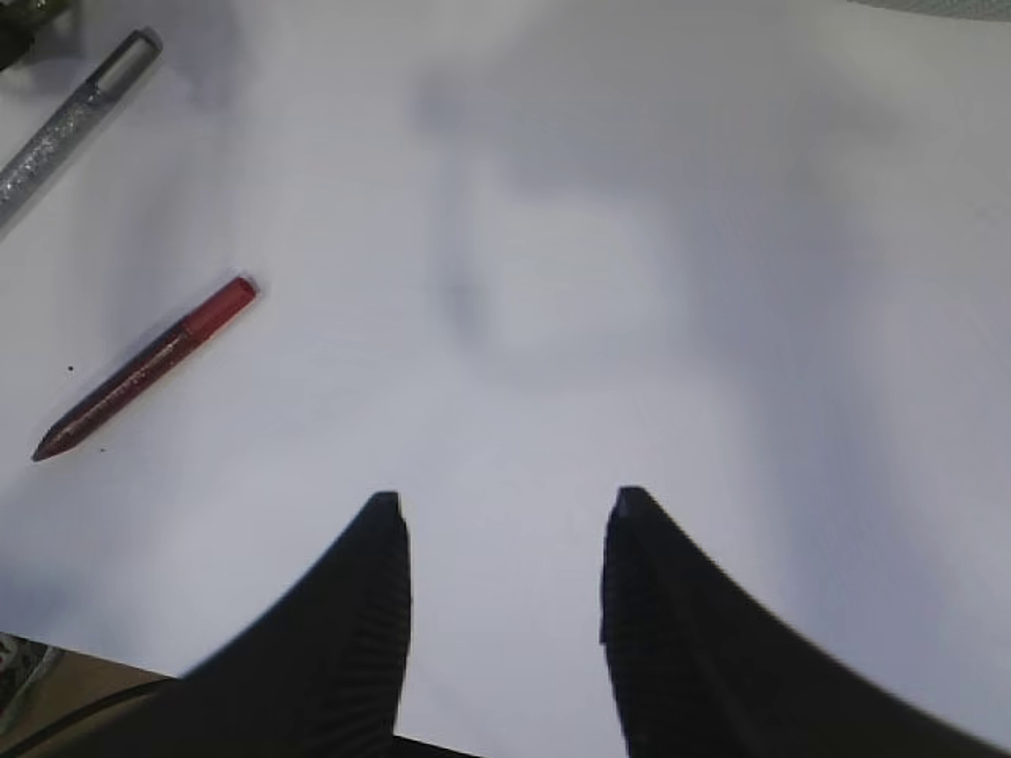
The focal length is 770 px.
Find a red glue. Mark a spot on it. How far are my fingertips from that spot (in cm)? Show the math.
Where the fingertips would meet: at (501, 512), depth ~ 12.1 cm
Red glue: at (146, 367), depth ~ 35.0 cm
Forward = object depth - fingertip depth = 35.0 - 12.1 = 22.9 cm
Right of the fingertips ~ -16.2 cm
Down from the fingertips ~ -1.8 cm
Distance = sqrt(forward**2 + right**2 + down**2) = sqrt(22.9**2 + (-16.2)**2 + (-1.8)**2) = 28.1 cm
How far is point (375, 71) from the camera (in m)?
0.34
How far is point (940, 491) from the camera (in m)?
0.32
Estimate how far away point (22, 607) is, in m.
0.39
